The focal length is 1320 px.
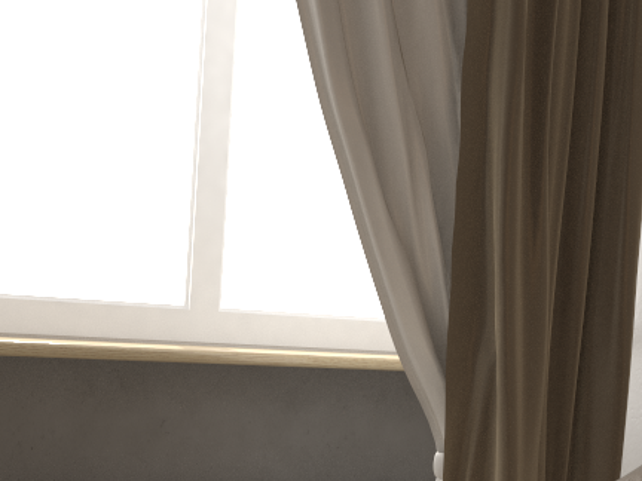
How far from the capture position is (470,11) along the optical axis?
2.67 metres

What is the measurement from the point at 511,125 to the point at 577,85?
0.31 m

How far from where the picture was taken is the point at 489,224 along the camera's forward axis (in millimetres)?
2664

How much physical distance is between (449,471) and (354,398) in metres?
0.81

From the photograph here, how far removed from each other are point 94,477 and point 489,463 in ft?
3.23

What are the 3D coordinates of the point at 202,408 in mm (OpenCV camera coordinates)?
(-287, 411, 3215)

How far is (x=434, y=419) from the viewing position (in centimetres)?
274

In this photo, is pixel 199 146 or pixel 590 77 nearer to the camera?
pixel 590 77

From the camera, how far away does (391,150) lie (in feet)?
8.69

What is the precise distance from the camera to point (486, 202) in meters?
2.67

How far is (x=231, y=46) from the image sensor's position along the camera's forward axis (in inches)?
134

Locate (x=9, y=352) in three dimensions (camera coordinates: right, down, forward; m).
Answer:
(-0.63, 0.23, 2.74)

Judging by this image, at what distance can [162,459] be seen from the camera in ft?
10.4

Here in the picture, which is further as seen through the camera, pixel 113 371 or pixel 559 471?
pixel 113 371

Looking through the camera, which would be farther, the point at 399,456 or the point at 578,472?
the point at 399,456

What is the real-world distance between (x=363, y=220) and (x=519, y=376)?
1.45ft

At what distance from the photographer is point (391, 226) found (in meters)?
2.63

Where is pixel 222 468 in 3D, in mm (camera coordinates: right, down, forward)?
(-243, 561, 3236)

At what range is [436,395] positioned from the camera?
8.84ft

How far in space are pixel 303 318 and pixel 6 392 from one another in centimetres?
84

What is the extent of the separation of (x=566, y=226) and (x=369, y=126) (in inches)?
19.6

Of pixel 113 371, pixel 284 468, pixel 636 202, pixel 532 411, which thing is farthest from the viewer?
pixel 284 468

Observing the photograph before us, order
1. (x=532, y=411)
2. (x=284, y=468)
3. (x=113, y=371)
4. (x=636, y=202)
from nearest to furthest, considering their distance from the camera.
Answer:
(x=532, y=411) → (x=636, y=202) → (x=113, y=371) → (x=284, y=468)
